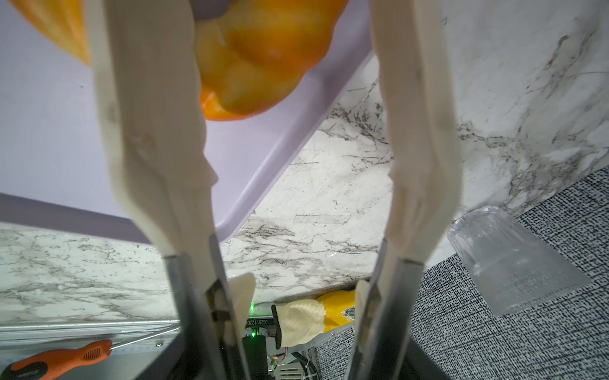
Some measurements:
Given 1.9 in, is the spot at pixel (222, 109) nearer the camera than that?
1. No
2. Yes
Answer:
1
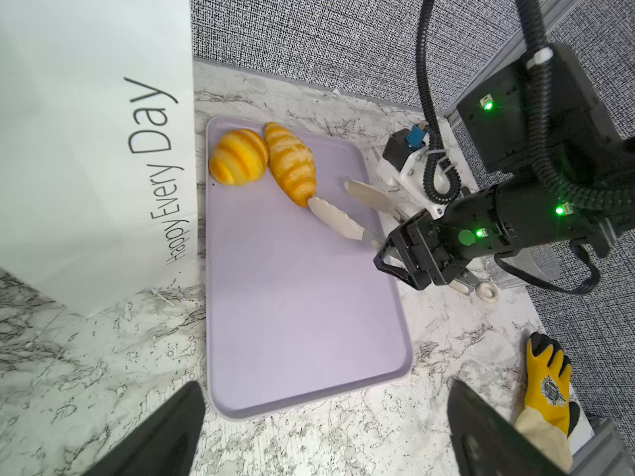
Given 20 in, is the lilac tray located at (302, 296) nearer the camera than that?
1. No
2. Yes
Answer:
2
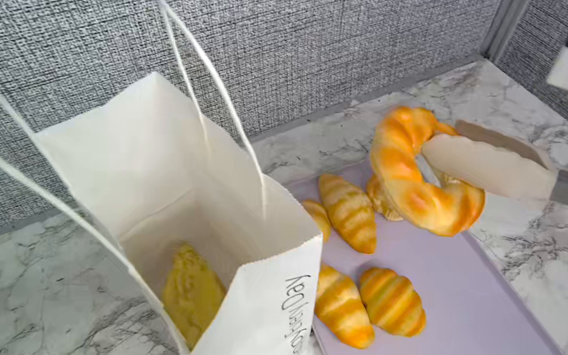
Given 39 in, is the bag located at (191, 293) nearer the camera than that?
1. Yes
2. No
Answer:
1
